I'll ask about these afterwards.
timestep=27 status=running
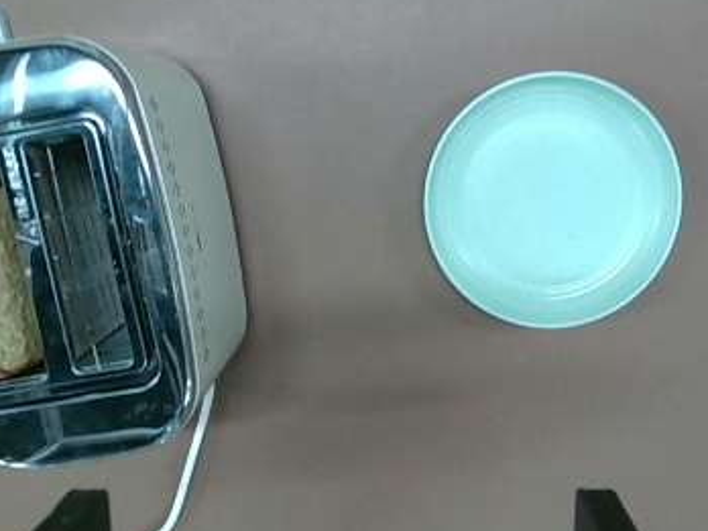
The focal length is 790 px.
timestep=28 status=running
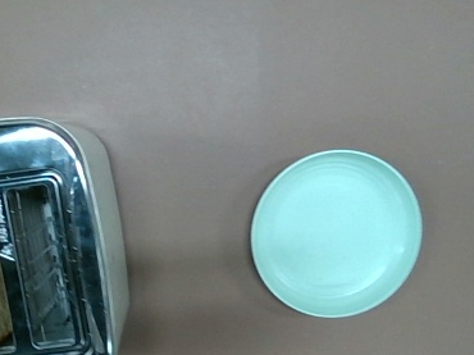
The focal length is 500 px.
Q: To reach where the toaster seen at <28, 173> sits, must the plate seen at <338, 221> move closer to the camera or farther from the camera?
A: Closer.
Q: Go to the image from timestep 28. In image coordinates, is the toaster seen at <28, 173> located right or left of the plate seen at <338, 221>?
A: Left.
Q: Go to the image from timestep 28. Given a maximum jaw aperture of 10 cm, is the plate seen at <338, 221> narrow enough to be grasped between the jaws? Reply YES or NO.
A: NO.
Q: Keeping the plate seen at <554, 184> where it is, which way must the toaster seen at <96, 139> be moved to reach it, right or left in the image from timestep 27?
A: Right.
